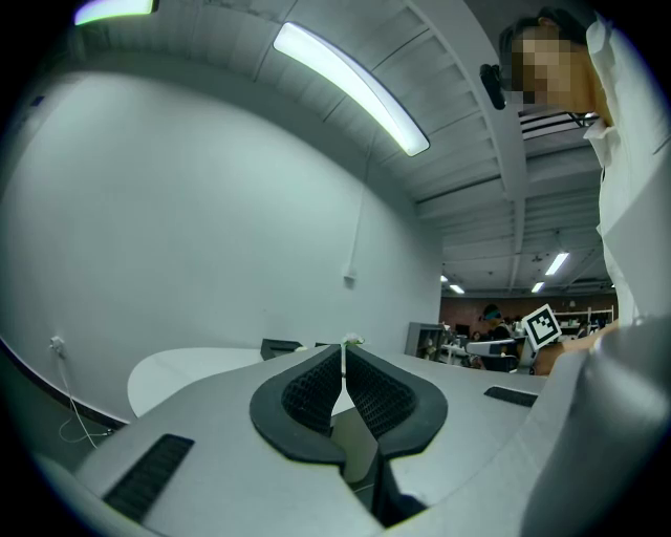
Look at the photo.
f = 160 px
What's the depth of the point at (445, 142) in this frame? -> ~3.4 feet
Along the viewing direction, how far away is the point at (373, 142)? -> ~4.2 feet
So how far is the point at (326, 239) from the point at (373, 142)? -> ~3.7 feet
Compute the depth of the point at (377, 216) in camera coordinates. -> ~4.7 feet
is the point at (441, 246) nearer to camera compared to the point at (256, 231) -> no
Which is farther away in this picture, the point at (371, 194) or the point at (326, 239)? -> the point at (371, 194)
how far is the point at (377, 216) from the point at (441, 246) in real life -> ~5.7 feet
